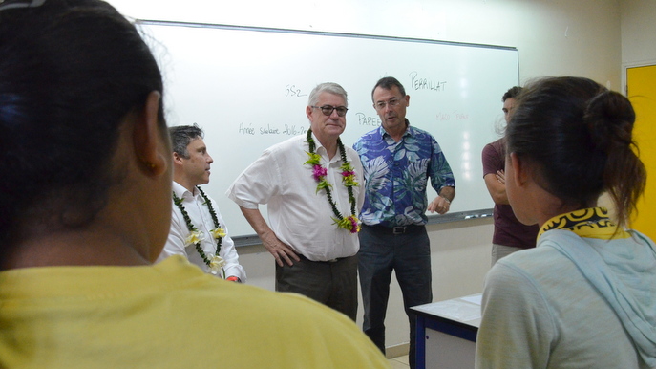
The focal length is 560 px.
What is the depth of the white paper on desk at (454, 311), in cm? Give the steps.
Opposite edges: (427, 305), (480, 318)
True size ~ 23.4 cm
Size in the image = sqrt((480 - 427)**2 + (318 - 305)**2) = 55 px
Distance from the camera = focal length * true size / size in the image = 560 * 23.4 / 55 = 238.3 cm
